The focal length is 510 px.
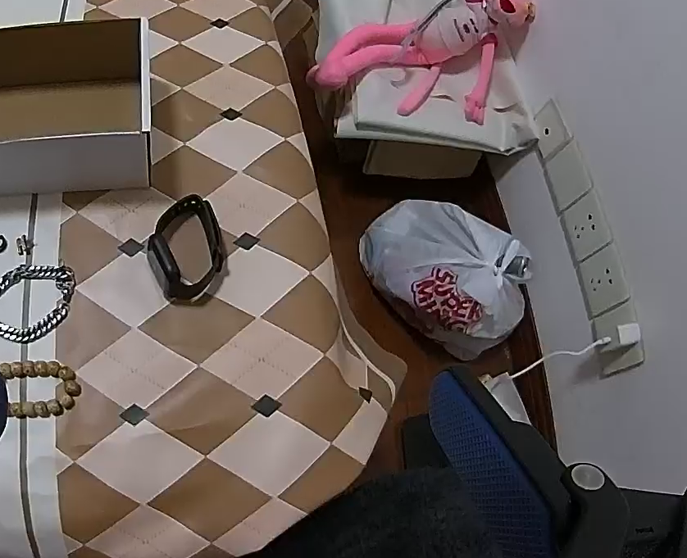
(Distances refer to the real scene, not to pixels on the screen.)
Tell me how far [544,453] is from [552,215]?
0.806 m

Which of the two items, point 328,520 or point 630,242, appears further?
point 630,242

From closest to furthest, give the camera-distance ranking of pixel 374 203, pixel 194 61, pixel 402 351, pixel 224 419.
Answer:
pixel 224 419 → pixel 194 61 → pixel 402 351 → pixel 374 203

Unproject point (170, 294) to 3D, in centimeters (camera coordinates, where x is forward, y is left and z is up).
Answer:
(32.0, 11.3, -1.1)

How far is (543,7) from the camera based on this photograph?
73.2cm

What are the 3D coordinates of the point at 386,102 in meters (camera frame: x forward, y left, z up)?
(0.798, -0.079, 0.286)

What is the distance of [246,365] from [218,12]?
0.352 meters

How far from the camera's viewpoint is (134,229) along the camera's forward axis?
34.2 cm

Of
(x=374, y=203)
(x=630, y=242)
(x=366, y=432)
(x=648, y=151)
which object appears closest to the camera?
(x=366, y=432)

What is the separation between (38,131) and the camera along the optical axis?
1.117ft

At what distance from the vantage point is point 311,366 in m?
0.333

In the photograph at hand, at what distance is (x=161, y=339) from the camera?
0.319 m

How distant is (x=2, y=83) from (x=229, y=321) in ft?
0.948

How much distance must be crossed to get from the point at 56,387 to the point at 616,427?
744mm

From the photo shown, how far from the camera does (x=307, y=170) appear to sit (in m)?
0.407

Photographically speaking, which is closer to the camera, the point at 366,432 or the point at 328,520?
the point at 328,520

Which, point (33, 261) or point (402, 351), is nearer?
point (33, 261)

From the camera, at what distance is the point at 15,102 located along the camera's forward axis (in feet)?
1.119

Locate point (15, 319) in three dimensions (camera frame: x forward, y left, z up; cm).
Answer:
(29.1, 21.8, -3.3)

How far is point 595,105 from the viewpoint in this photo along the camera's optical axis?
678 mm

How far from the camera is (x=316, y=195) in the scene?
0.404 meters

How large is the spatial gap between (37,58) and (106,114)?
3.13 inches

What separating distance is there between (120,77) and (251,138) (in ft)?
0.424
